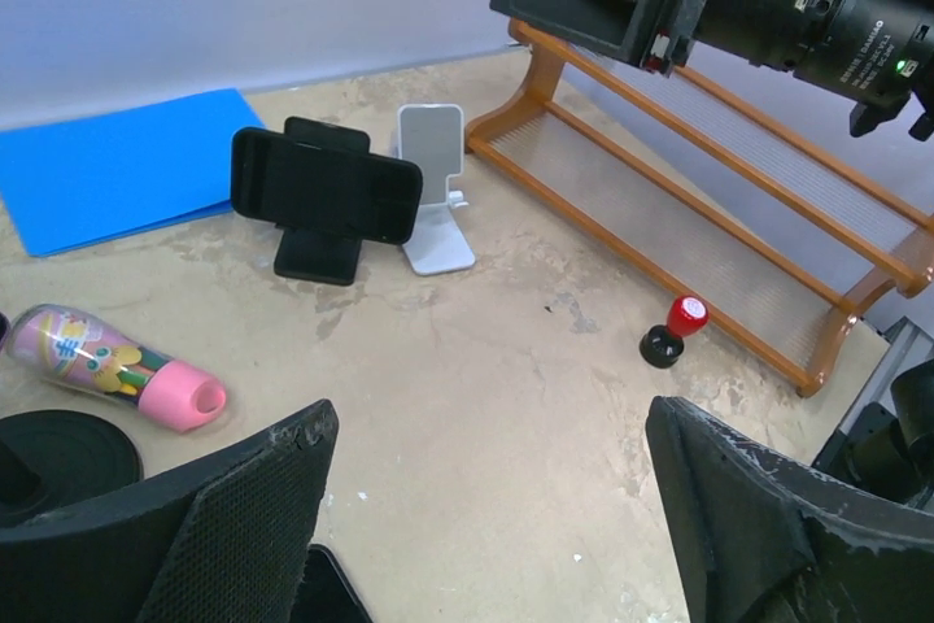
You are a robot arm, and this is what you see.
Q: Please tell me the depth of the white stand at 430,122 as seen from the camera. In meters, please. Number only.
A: 0.511
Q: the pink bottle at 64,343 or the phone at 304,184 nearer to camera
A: pink bottle
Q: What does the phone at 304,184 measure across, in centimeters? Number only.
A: 7.0
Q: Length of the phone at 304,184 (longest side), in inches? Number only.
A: 5.8
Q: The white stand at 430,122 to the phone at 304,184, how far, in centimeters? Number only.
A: 12.9
